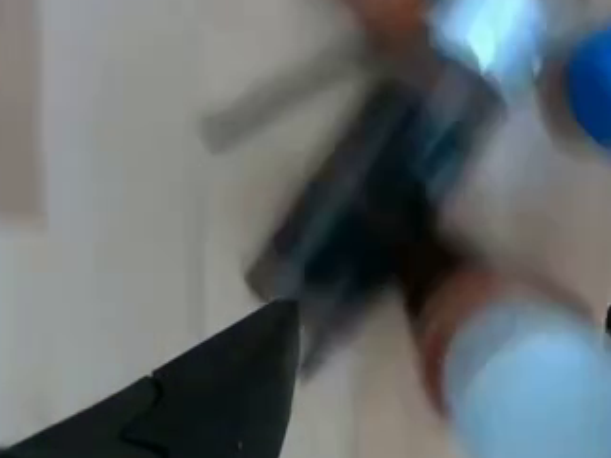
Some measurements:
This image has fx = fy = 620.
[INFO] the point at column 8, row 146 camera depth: 18 cm.
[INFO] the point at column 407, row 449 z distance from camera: 18 cm.
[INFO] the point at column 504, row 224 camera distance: 17 cm.
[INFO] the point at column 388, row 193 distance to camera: 14 cm.
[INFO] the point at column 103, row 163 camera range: 18 cm.
